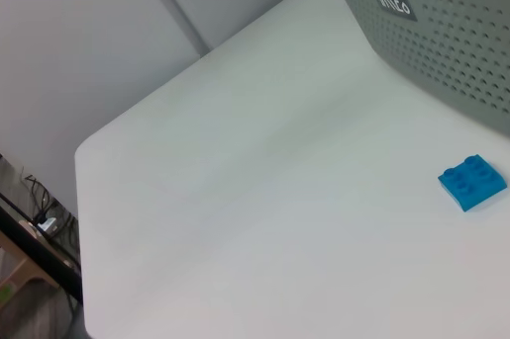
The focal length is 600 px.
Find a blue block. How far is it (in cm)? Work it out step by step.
Pixel: (471, 181)
Edges: (450, 193), (492, 169)
Apparent size = sqrt((492 - 450)**2 + (193 - 169)**2) = 48 px
True size ~ 3.0 cm
Distance = focal length * true size / apparent size = 600 * 3.0 / 48 = 37.5 cm
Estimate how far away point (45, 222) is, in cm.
232.4
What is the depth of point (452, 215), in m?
0.385
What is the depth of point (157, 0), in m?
0.805
